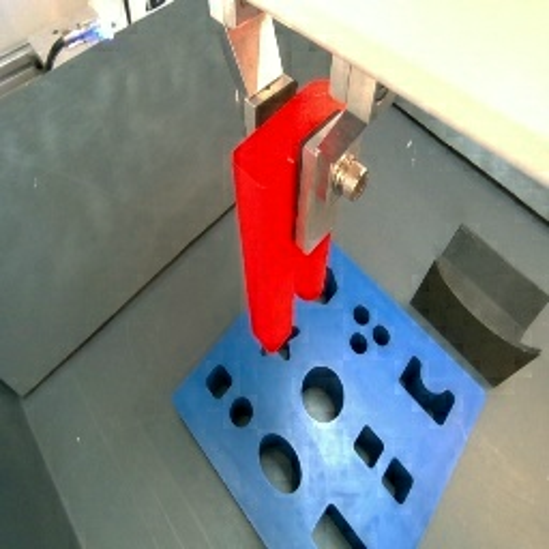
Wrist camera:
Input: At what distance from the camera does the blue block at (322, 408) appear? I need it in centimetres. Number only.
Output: 37.7
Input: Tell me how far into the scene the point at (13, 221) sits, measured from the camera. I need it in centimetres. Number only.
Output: 33.6
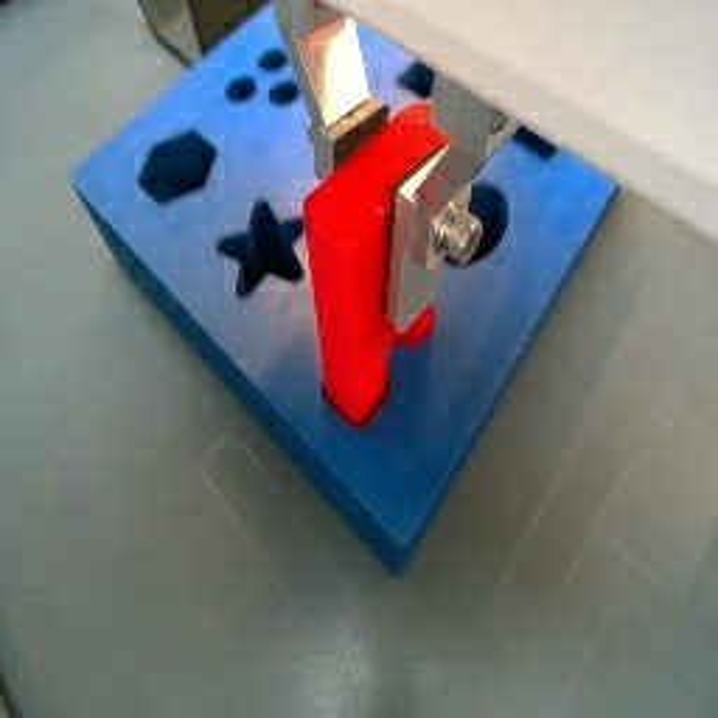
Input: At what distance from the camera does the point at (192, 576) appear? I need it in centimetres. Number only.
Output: 19.9
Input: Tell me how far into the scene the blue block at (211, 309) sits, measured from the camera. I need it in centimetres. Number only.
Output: 19.5
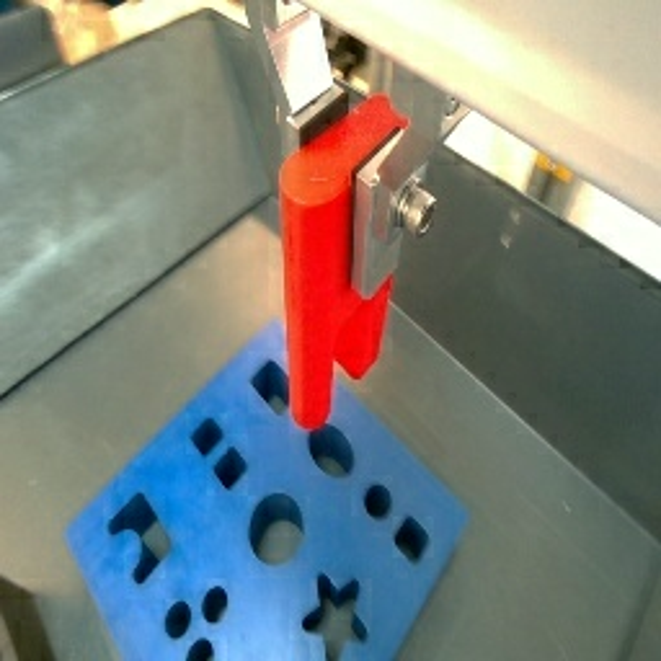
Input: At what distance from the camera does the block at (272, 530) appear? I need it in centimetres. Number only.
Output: 35.7
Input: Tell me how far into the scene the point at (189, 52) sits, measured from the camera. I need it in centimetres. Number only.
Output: 53.4
